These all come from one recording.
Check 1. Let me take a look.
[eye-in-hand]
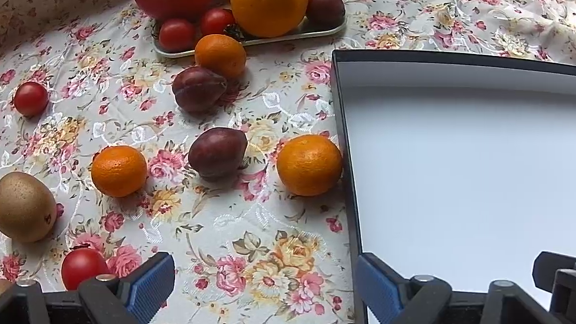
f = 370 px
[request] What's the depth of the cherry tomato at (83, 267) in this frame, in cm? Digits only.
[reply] 20.2
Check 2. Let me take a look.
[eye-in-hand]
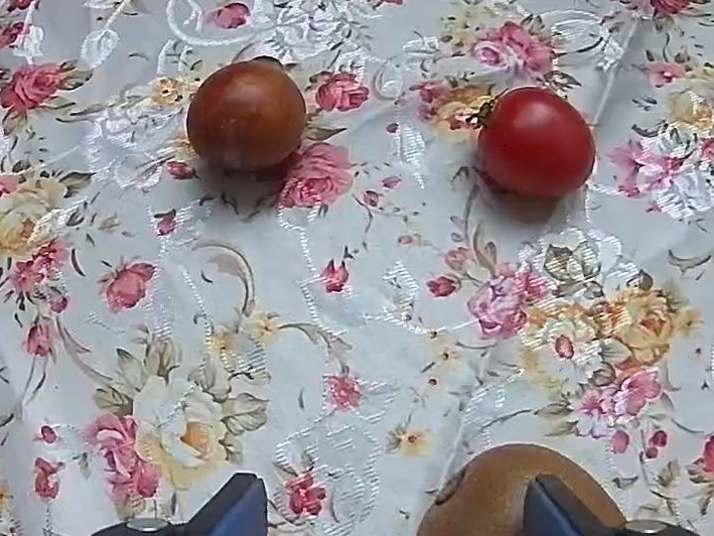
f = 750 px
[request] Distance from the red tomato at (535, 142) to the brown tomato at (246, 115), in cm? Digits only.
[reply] 8.2
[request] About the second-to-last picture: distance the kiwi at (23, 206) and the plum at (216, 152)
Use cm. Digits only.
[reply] 14.3
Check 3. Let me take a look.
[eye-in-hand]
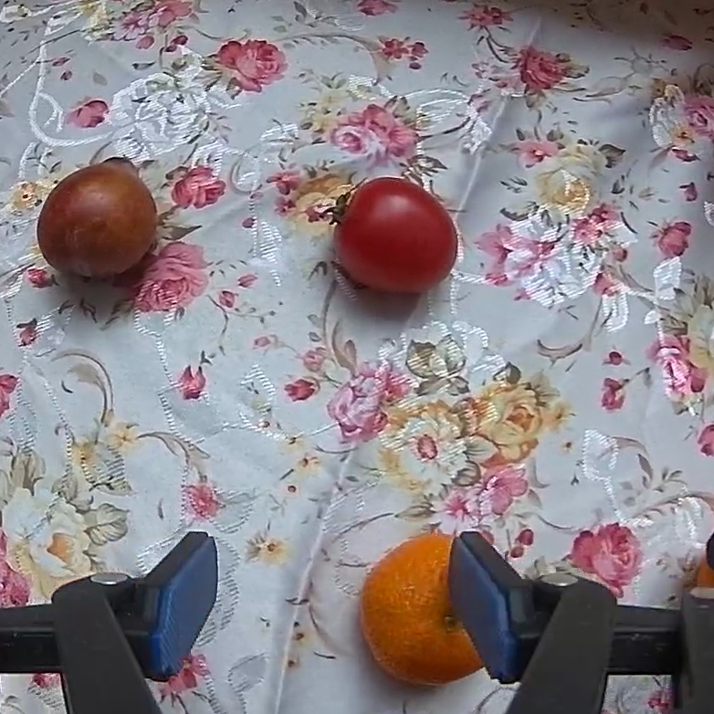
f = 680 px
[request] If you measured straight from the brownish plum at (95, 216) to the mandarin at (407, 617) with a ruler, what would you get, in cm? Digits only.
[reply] 13.2
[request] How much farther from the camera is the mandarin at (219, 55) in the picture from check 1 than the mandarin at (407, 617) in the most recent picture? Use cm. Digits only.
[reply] 10.4
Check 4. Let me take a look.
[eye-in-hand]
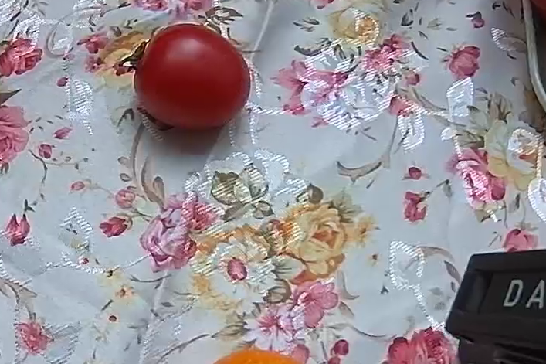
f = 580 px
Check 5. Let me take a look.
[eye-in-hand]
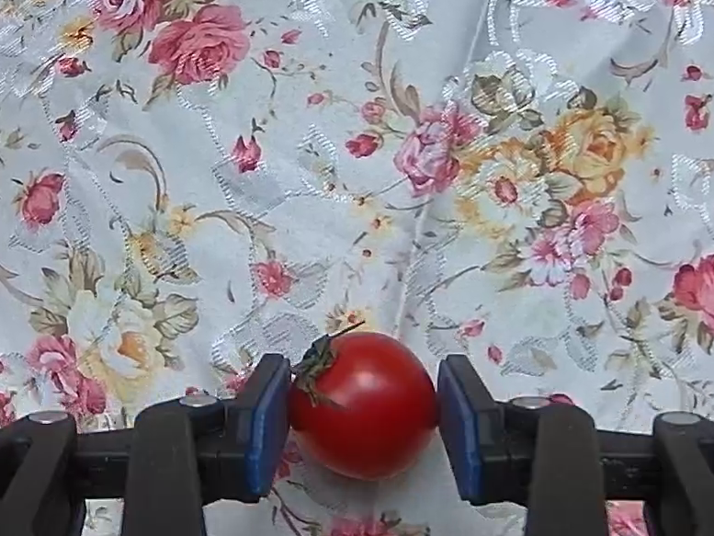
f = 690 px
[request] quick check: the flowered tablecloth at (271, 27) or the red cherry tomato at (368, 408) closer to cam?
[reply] red cherry tomato
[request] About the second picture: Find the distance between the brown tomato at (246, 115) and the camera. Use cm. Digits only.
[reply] 20.2
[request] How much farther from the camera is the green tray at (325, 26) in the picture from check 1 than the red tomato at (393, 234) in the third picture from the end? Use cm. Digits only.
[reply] 12.6
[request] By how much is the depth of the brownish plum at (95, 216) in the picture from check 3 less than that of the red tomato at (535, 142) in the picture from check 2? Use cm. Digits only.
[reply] 3.9
